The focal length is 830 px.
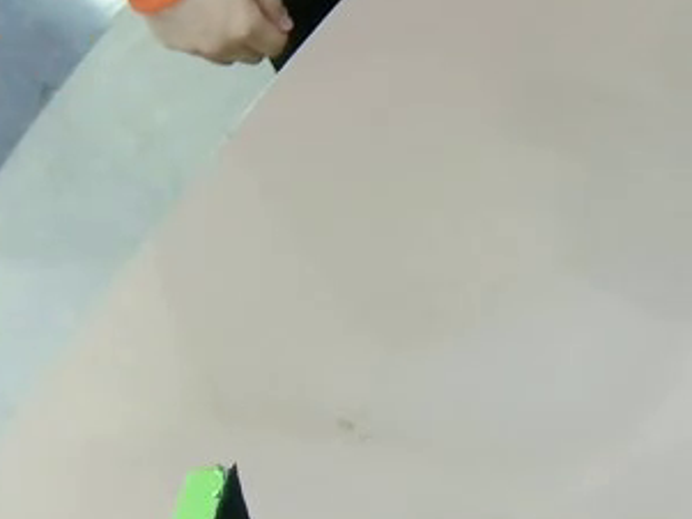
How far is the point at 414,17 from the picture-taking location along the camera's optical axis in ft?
1.605

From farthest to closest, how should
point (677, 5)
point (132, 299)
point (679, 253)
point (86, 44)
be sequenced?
point (86, 44), point (132, 299), point (677, 5), point (679, 253)

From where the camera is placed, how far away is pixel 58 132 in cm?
181.1

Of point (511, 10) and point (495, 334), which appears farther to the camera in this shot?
point (511, 10)

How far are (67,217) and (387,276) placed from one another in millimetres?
1422

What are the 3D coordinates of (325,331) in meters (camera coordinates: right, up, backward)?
(-0.011, -0.038, -0.442)

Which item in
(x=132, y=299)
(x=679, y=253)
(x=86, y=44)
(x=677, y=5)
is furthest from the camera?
(x=86, y=44)

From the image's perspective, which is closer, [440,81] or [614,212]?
[614,212]

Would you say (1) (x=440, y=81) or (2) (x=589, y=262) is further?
(1) (x=440, y=81)

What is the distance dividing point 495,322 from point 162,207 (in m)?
1.304

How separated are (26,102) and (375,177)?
166.0cm

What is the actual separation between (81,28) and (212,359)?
65.51 inches

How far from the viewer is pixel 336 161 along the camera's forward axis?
47.3cm

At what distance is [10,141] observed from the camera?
1861 millimetres

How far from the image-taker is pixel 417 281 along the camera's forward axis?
43.5 centimetres

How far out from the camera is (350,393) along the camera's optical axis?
427mm

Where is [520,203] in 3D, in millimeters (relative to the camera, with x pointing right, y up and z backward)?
(91, 30, -431)

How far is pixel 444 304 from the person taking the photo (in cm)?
42.6

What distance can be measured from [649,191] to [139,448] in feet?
1.025

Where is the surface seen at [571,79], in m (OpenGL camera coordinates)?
(0.124, 0.101, -0.444)

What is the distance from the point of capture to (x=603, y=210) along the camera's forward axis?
0.415m

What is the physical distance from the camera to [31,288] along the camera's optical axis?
169.3cm

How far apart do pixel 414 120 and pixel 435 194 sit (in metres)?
0.048
